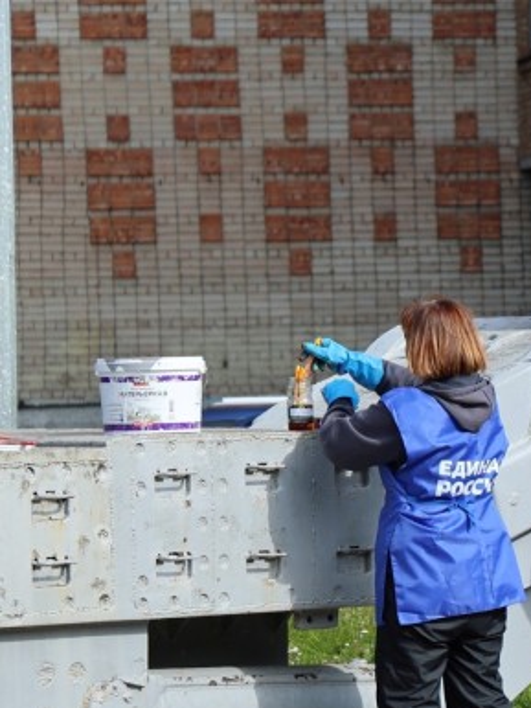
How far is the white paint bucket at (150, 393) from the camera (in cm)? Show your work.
Endpoints: (98, 393), (203, 393)
Physical size ≈ 29.8 cm
Size in the image = 203 - 98 = 105 px
Focal length ≈ 4680 px
Distance from the camera = focal length · physical size / size in the image = 4680 · 29.8 / 105 = 1328.2 cm
